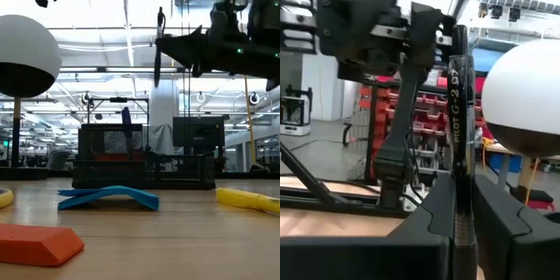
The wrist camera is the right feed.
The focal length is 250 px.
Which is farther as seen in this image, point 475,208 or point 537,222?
point 475,208

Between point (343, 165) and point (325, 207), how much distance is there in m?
3.116

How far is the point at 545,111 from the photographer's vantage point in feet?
1.151

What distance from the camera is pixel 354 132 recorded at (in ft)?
9.642

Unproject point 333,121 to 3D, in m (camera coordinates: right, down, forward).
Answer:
(-1.817, -0.405, 5.461)

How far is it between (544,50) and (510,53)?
0.053m

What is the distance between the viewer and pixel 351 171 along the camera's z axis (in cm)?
305.9

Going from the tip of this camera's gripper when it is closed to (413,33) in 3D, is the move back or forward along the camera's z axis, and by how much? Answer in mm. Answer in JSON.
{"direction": "forward", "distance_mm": 156}

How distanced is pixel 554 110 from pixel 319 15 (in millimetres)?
315

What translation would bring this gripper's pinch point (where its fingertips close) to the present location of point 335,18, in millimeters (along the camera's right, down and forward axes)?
(-94, -129, 123)

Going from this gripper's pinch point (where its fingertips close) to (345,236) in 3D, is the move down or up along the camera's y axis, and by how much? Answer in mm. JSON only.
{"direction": "down", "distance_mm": 166}

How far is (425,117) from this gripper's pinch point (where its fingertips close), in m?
2.104

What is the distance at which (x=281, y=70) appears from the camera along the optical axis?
5119 mm

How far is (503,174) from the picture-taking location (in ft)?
8.256

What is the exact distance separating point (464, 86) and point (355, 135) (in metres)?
2.920

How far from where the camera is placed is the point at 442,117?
217.6cm

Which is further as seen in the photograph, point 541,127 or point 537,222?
point 541,127

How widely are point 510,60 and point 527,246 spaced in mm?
399

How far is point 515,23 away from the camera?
422.1 cm

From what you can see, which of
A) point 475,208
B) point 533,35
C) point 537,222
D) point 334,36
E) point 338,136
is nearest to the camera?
point 537,222

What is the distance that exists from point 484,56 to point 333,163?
333.8cm

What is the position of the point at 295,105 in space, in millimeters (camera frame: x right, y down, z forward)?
(-2443, -680, 5077)

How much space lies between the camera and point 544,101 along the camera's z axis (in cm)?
35.2

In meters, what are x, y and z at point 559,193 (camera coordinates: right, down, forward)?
(2.002, 0.775, 3.436)

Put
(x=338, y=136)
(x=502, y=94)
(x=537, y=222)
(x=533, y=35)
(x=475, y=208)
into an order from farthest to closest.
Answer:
(x=338, y=136)
(x=533, y=35)
(x=502, y=94)
(x=475, y=208)
(x=537, y=222)

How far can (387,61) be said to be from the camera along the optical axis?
0.287 m

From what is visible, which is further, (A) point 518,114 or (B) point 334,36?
(A) point 518,114
